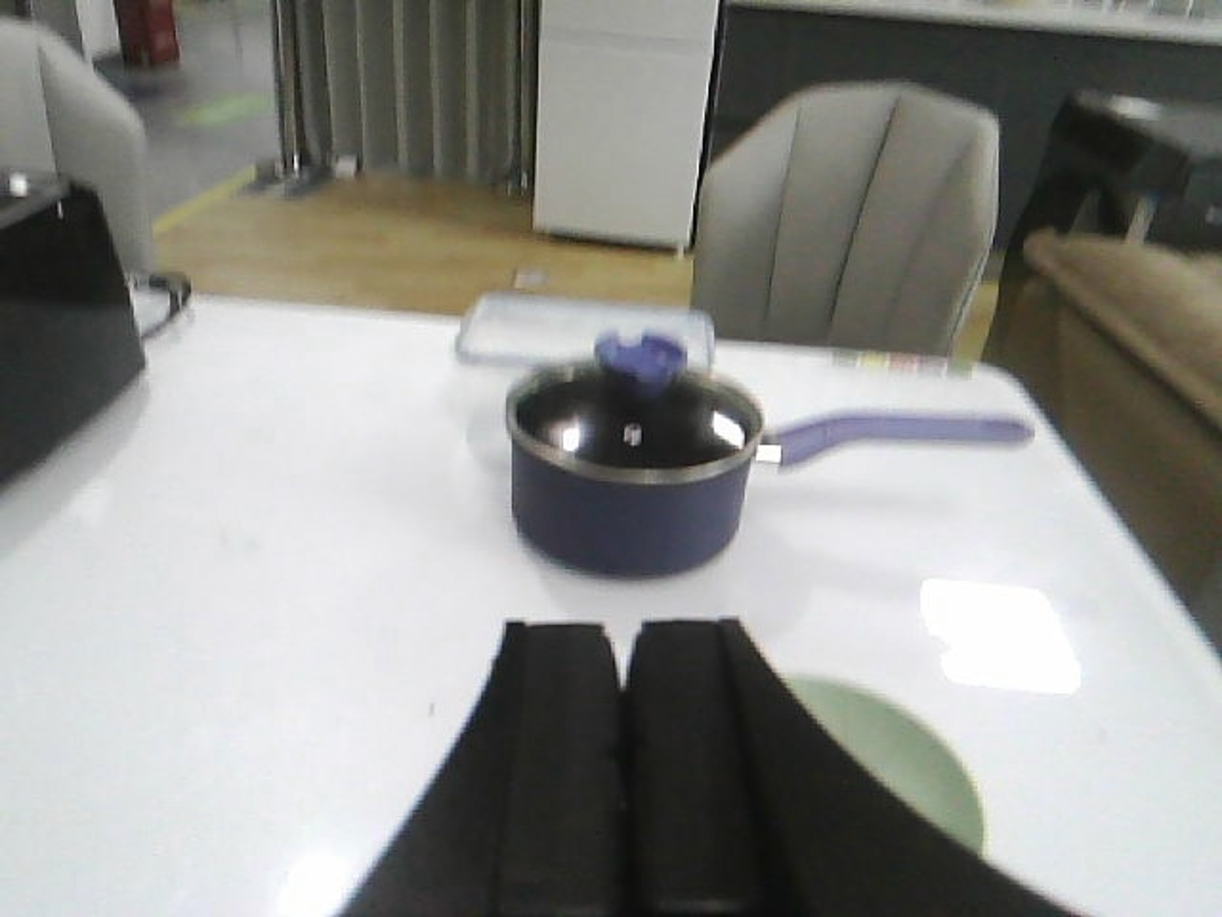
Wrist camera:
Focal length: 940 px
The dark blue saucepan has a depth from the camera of 572 mm.
